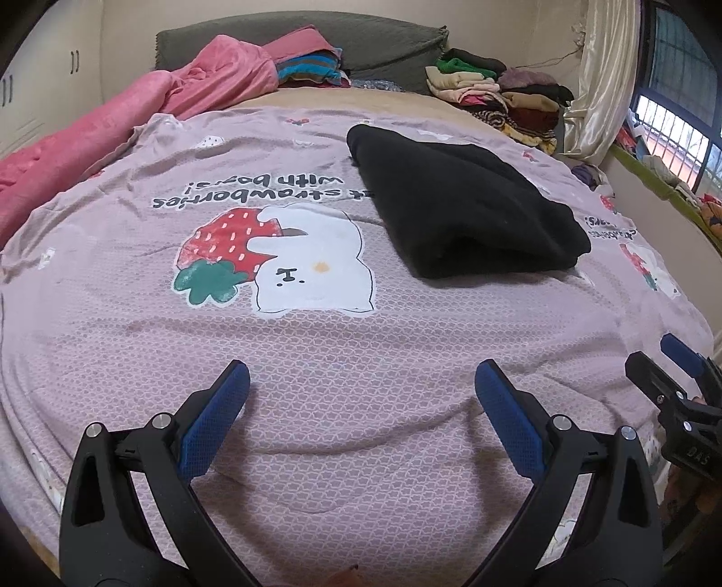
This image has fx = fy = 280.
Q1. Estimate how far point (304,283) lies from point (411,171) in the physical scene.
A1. approx. 0.13 meters

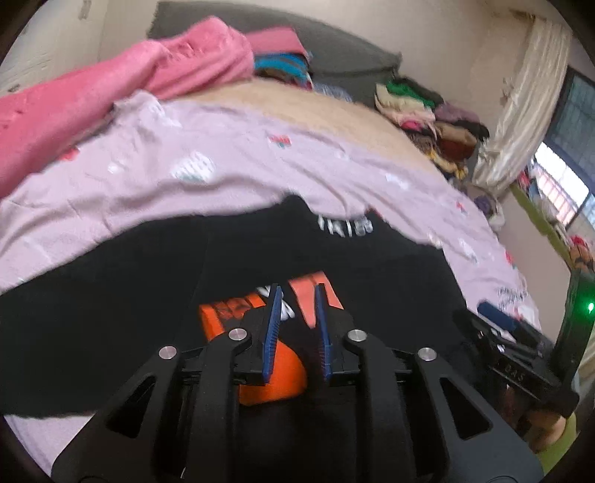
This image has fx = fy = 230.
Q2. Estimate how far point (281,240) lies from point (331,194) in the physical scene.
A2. approx. 0.16 meters

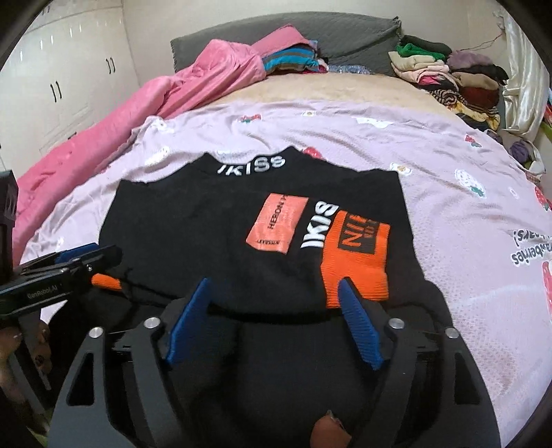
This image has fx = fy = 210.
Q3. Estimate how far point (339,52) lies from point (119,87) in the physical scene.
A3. approx. 2.40 meters

